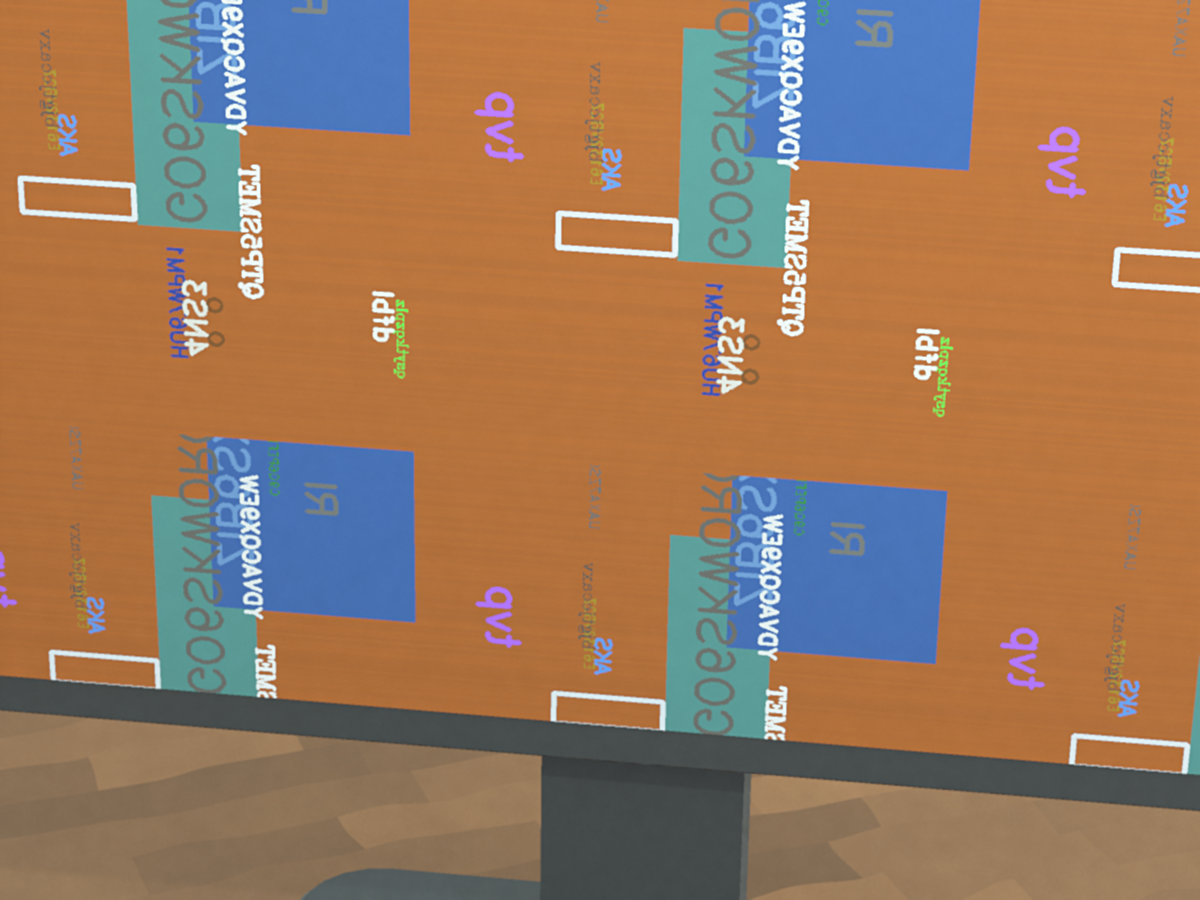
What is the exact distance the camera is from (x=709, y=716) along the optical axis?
0.88 meters

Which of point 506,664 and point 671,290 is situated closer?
point 671,290

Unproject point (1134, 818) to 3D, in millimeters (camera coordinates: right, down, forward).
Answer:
(170, 117, 1073)

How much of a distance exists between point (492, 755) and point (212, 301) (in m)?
0.29

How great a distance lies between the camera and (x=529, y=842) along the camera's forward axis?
3.463 ft

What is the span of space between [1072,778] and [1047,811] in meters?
0.20

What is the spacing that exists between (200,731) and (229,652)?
0.737ft

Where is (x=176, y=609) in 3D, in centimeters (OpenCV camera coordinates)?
(-11.2, 4.2, 89.1)

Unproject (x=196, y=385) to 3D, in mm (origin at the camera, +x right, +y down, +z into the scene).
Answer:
(-103, -16, 861)

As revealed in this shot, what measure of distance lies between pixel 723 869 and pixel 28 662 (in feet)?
0.64

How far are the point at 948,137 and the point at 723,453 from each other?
0.335 ft

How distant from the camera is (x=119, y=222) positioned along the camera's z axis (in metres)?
0.84

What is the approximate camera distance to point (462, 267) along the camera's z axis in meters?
0.84

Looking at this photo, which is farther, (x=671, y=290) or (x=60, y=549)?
(x=60, y=549)

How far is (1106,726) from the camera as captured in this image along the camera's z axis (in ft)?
2.85

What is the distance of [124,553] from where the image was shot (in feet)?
2.90

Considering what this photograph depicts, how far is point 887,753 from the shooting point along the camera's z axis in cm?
88.1

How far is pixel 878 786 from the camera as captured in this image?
1088 millimetres

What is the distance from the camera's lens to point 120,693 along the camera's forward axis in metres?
0.91

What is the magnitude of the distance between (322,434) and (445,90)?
0.10m
